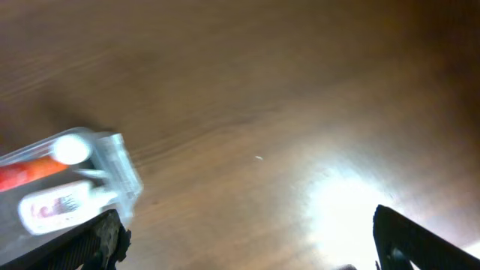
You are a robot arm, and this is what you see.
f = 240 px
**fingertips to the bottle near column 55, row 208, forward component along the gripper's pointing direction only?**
Approx. 7.7 inches.

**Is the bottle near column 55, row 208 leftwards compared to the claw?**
Yes.

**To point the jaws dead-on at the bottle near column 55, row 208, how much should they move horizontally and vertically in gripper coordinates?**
10.3 inches to the left / 6.6 inches down.

